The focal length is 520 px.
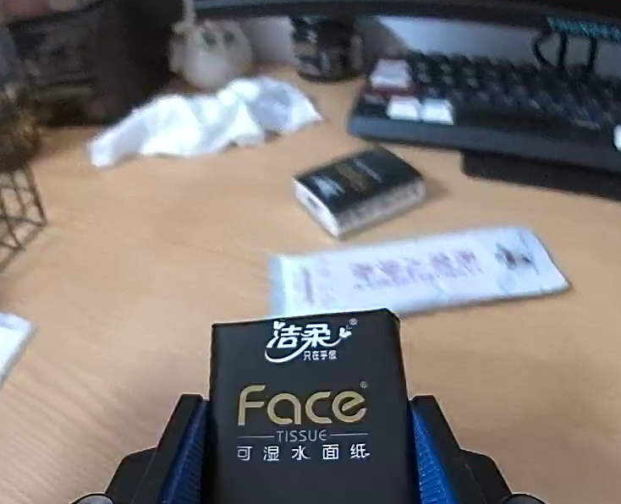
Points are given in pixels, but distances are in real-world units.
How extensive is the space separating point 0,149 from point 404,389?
450 millimetres

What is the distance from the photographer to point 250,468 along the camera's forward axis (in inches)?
4.04

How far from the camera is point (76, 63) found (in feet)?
1.383

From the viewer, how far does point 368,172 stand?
308 millimetres

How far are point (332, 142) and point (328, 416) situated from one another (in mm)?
299

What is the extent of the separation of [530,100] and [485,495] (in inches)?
13.28

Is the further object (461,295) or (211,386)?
(461,295)

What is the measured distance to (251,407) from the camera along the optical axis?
11.2 cm

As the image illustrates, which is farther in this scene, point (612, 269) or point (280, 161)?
point (280, 161)

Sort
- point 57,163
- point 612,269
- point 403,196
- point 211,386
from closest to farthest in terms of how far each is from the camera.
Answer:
point 211,386 → point 612,269 → point 403,196 → point 57,163

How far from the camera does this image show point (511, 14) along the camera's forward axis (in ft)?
0.897

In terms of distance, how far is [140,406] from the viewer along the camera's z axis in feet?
0.744

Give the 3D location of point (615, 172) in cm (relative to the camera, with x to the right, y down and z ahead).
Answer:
(21.1, -5.7, 31.4)

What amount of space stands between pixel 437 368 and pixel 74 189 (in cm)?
31.0

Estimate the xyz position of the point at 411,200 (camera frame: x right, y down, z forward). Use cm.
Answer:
(6.1, -3.1, 30.9)

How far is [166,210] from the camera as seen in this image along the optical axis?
341mm

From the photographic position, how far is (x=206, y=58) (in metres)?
0.468

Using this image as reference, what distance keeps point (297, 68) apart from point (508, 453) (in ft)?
1.357

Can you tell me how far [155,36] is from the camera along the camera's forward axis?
48.2 centimetres

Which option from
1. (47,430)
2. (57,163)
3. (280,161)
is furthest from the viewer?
(57,163)

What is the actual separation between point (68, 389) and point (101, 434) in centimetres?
3.6

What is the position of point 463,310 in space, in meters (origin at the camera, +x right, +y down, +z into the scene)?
(0.075, 0.029, 0.249)

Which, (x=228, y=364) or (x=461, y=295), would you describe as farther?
(x=461, y=295)
